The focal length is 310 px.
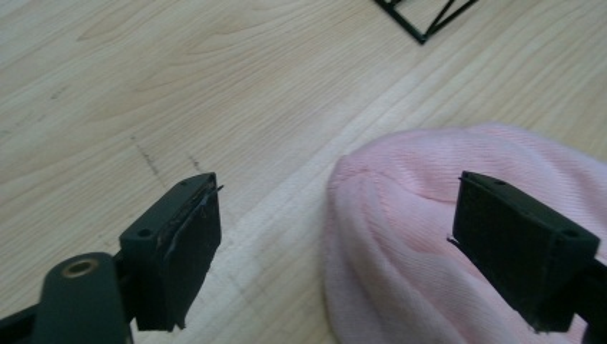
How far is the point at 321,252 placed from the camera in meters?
0.168

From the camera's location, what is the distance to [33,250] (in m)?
0.166

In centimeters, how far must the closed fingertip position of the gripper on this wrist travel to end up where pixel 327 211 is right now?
6.2

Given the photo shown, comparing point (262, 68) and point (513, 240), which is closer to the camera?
point (513, 240)

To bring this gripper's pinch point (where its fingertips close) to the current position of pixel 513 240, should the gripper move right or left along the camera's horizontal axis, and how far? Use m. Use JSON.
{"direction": "right", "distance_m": 0.041}

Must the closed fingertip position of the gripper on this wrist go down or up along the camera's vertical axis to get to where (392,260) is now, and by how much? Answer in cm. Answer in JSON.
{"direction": "down", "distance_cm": 3.5}

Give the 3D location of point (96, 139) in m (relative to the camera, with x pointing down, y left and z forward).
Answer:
(-0.019, 0.122, 0.182)

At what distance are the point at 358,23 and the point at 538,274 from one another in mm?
185

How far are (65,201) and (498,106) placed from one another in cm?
26.2

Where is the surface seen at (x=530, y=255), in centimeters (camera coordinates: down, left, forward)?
(1.9, -5.2, 7.0)

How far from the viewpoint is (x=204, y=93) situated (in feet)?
0.626

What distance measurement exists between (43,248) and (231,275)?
103mm

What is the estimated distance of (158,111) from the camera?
0.614ft

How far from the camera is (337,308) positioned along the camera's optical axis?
159mm

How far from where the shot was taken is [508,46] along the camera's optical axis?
20.4 cm

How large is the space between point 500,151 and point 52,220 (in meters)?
0.254

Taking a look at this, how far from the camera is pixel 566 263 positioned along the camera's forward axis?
0.210ft

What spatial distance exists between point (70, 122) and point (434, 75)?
0.740ft

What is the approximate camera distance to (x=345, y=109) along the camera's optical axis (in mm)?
190

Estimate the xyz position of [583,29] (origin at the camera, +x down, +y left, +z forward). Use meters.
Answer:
(-0.096, -0.188, 0.208)

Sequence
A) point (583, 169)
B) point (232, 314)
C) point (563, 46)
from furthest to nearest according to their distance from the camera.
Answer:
point (563, 46)
point (583, 169)
point (232, 314)

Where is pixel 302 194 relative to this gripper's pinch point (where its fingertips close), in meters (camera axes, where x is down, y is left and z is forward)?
(0.005, 0.010, 0.063)

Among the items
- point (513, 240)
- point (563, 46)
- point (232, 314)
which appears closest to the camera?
point (513, 240)

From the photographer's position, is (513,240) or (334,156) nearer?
(513,240)

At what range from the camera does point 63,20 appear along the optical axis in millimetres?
203

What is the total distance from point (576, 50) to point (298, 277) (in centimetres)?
23.1

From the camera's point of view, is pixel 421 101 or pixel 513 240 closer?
pixel 513 240
